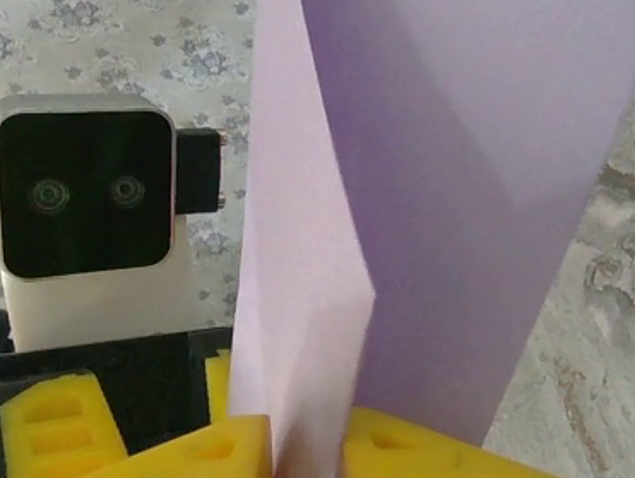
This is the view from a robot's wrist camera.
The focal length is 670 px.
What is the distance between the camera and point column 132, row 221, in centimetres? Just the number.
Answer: 17.0
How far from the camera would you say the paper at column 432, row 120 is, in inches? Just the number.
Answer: 3.8
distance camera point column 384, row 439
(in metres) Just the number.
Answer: 0.083
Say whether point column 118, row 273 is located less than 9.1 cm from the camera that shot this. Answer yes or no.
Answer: no
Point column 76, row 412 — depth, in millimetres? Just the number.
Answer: 135
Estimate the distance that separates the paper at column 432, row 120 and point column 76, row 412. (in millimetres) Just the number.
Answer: 91
